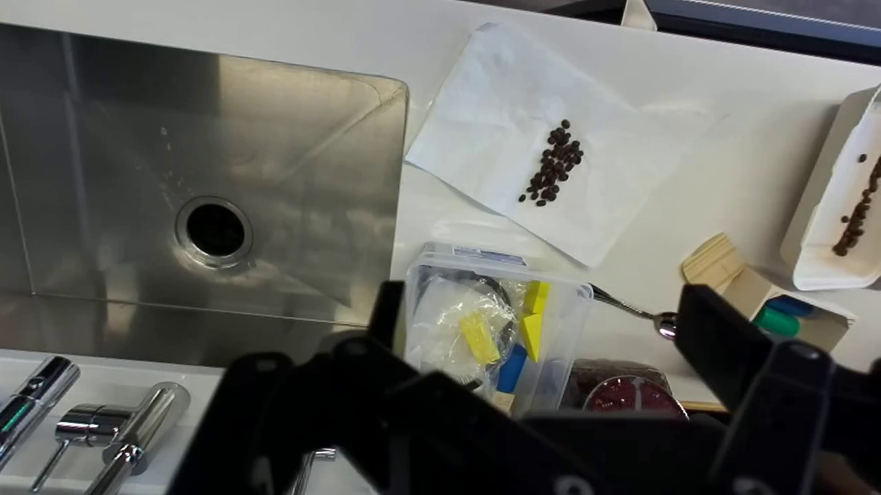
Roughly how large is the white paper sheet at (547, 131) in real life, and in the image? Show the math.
Physical size ≈ 27.7 cm
Edge pixels: (448, 74), (652, 191)
Size in the image = √((652 - 448)² + (191 - 74)²) = 235 px
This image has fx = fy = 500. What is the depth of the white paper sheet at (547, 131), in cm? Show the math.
Distance = focal length × physical size / size in the image = 500 × 27.7 / 235 = 58.9 cm
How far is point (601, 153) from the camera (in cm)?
58.4
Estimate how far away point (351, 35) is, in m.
0.521
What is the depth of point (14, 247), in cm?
60.5
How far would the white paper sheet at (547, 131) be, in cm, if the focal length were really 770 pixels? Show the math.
Distance = focal length × physical size / size in the image = 770 × 27.7 / 235 = 90.8 cm
